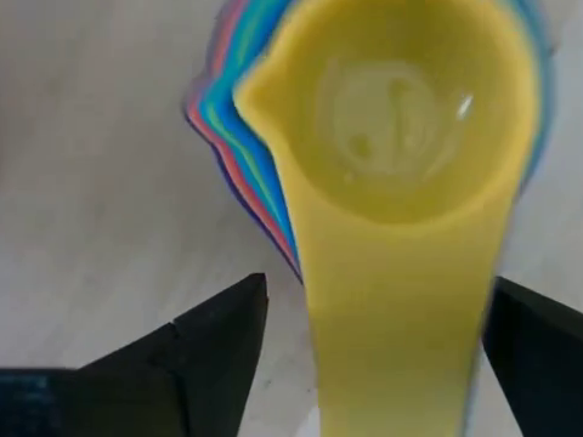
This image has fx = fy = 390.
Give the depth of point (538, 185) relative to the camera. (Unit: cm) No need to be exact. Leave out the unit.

15

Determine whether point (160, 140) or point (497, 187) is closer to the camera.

point (497, 187)

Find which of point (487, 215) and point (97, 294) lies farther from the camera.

point (97, 294)

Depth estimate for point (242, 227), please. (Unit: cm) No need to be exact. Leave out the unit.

15

